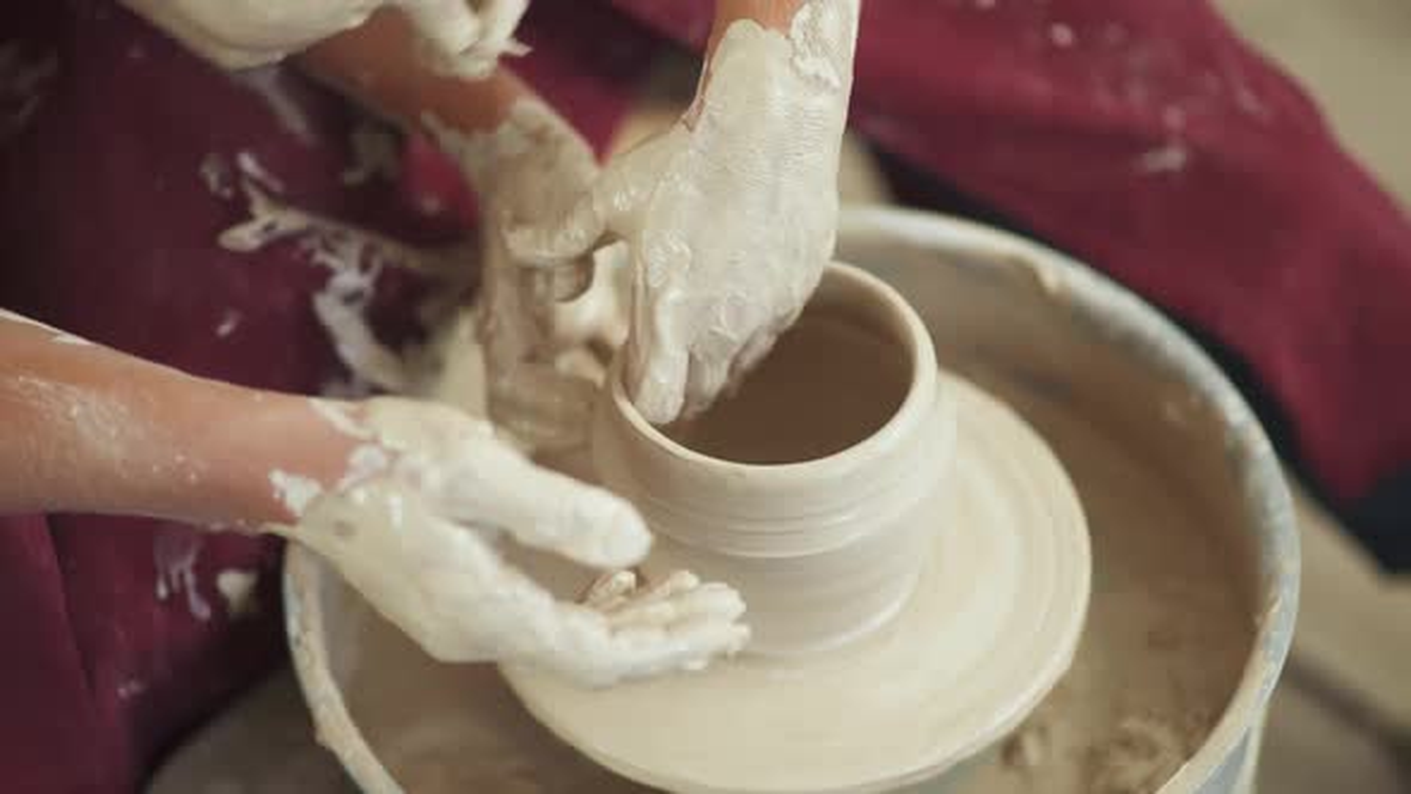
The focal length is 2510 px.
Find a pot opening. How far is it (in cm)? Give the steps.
Position in the image: (811, 388)
Edge pixels: (706, 455), (905, 326)
Apparent size = sqrt((905 - 706)^2 + (455 - 326)^2) = 237 px
Actual size: about 9.4 cm
Depth = focal length * actual size / apparent size = 2510 * 9.4 / 237 = 99.6 cm
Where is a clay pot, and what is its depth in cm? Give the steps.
Position in the image: (799, 472)
Edge pixels: (709, 577), (924, 328)
Apparent size = sqrt((924 - 709)^2 + (577 - 328)^2) = 329 px
Actual size: about 12.0 cm
Depth = focal length * actual size / apparent size = 2510 * 12.0 / 329 = 91.6 cm
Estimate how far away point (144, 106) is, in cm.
100.6
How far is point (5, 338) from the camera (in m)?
0.801
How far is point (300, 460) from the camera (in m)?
0.787
